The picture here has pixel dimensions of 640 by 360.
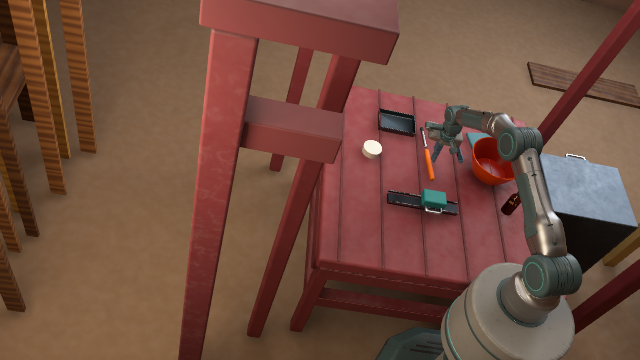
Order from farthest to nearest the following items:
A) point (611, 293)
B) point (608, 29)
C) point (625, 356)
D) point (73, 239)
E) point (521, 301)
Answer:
point (608, 29) → point (625, 356) → point (73, 239) → point (611, 293) → point (521, 301)

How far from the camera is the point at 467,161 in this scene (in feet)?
8.015

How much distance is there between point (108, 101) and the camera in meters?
3.088

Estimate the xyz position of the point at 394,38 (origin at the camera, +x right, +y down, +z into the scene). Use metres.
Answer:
(0.121, -0.229, 0.941)

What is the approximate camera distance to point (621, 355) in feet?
9.329

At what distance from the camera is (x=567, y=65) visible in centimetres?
428.9

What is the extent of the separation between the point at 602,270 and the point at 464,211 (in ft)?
4.461

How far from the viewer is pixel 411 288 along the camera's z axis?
6.930 feet

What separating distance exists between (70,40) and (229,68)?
160.2 centimetres

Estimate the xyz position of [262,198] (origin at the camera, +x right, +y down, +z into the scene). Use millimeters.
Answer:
(-290, 93, 2930)

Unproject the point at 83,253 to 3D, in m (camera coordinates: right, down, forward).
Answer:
(-1.032, 0.321, 2.534)

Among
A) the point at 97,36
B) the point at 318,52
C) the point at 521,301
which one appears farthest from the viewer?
the point at 318,52

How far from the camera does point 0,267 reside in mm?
2041

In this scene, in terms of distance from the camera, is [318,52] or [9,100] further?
[318,52]

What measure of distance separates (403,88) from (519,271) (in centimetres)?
209.5

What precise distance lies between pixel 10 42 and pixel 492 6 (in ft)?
11.371

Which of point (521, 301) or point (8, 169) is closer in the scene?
point (521, 301)

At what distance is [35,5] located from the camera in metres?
2.127

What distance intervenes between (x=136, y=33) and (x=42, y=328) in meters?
1.861

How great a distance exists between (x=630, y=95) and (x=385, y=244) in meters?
3.021

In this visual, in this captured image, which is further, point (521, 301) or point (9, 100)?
point (9, 100)

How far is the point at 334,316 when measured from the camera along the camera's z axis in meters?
2.622

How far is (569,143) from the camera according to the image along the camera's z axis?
3744 millimetres
